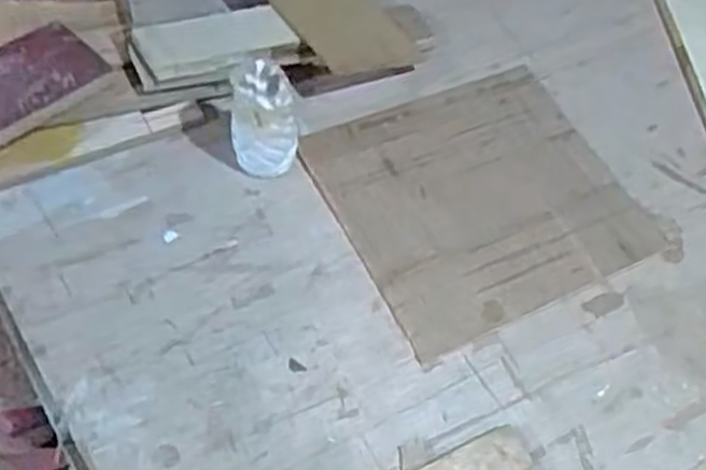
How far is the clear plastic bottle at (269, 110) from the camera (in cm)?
87.0
